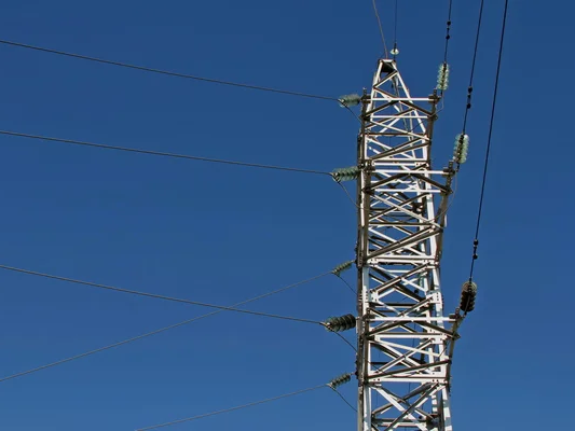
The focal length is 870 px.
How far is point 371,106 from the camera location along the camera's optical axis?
798 inches

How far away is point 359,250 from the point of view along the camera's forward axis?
1805cm

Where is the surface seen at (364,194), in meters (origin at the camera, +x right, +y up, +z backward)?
(1.60, 0.44, -18.23)

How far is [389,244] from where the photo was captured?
710 inches

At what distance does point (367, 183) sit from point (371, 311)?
2.85 metres

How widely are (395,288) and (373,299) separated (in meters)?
0.59

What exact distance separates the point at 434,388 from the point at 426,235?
3202 mm

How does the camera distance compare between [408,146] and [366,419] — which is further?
[408,146]

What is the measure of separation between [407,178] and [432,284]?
2599 millimetres

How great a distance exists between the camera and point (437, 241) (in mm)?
17791

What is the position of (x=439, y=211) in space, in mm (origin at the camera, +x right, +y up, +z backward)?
(3108, 77, -17823)

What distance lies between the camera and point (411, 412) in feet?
53.0

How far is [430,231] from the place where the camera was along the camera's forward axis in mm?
17774

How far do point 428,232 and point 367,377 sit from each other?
3.28 meters

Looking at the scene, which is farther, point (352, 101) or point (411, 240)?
point (352, 101)

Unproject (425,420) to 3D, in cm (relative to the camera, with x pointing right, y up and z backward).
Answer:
(260, -387, -1641)

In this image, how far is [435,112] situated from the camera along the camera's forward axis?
19.5m

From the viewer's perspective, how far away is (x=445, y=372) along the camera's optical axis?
1627cm

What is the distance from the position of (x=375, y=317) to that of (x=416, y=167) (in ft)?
12.7

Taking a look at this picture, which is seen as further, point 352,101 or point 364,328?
point 352,101

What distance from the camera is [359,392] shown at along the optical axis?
16.8 meters
